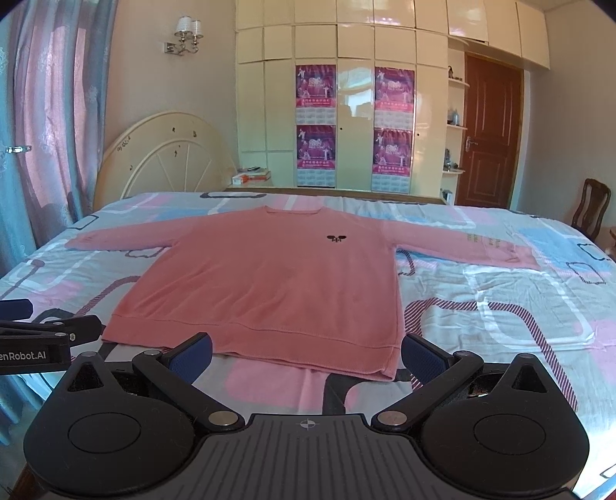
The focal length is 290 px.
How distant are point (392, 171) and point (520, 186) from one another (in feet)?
5.929

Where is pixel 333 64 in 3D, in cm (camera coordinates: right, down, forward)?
(23.9, -189.7, 220.8)

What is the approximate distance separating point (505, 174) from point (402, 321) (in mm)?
3479

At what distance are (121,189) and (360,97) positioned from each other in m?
2.184

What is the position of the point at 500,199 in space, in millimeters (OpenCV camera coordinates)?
(2357, -826, 2887)

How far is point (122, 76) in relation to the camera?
1022 mm

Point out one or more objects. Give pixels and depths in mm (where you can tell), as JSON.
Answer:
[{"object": "chair", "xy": [591, 207]}, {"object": "cream headboard", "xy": [161, 153], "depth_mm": 1544}, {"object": "brown door", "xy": [491, 134], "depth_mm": 2566}]

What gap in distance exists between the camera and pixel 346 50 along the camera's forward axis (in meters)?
2.114

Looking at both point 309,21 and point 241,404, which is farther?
point 309,21

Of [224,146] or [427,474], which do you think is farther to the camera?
[224,146]

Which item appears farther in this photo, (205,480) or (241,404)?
(241,404)

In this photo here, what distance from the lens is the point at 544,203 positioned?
7.560ft

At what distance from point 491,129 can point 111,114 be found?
11.607 feet

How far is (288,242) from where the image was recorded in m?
0.555

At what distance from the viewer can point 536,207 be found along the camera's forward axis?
2477 millimetres

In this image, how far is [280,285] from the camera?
423 mm

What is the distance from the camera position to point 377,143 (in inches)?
99.13

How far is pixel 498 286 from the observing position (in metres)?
0.416
